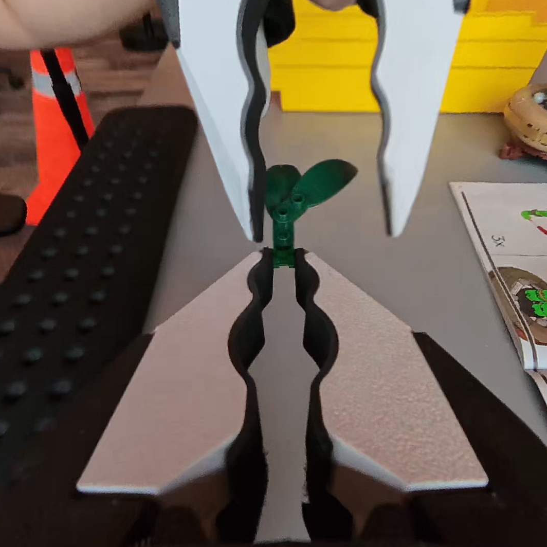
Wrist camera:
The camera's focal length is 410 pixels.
Q: Is it the case that the black perforated strip at 11,329 is closer to the camera than the yellow bin at 491,51?
1) Yes 2) No
A: 1
Q: If I'm looking through this camera, how far away is the grey table at 411,249?
1) 21.2 in 2) 12.5 in
A: 2
Q: Please report the distance between the lens and point 246,23.
1) 5.1 in 2) 8.7 in
A: 1
Q: Is it point 306,401 or point 411,288 that's closer to the camera?
1) point 306,401 2) point 411,288
A: 1
Q: Relative to point 478,387, how far back does point 40,190 sit?
1) 30.0 in 2) 50.8 in
A: 2
